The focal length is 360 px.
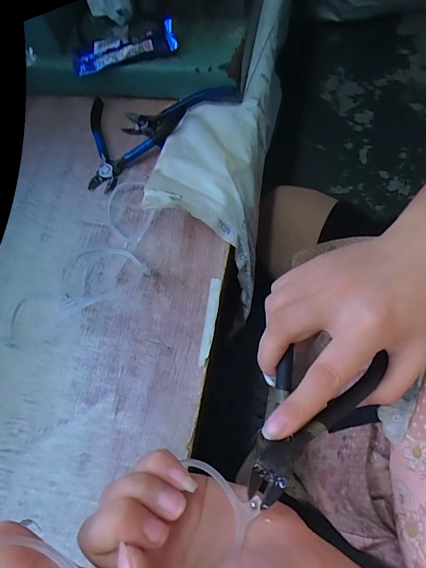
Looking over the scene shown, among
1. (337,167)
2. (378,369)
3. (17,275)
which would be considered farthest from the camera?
(337,167)

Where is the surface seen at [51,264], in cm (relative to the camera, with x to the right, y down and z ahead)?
(-15.8, -1.9, 35.3)

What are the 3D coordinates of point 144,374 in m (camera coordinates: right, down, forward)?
(-0.058, 0.076, 0.305)

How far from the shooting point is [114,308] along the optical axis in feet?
1.081

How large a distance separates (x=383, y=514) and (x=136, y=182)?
36.1 centimetres

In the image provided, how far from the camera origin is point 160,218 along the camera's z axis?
35.5 cm

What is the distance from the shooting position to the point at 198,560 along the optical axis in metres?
0.167

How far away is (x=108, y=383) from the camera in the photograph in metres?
0.307

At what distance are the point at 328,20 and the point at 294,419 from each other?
64.27 inches

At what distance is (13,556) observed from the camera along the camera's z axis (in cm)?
13.8

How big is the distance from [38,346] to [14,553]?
0.209 metres

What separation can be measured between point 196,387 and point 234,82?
0.301 m

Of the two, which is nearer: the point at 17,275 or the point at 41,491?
the point at 41,491

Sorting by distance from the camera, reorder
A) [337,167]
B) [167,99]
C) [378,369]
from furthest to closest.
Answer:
[337,167] > [167,99] > [378,369]

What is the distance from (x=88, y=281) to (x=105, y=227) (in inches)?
2.26

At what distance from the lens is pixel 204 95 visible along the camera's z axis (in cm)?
38.6

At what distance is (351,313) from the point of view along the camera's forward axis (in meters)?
0.193

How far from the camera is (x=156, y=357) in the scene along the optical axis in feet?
1.015

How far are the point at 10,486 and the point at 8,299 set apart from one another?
16.2 centimetres

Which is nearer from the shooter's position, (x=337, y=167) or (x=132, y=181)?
(x=132, y=181)

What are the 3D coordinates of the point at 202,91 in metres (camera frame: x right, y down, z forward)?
(-0.011, -0.205, 0.384)

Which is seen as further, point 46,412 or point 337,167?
point 337,167

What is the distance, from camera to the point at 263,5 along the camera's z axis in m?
0.414
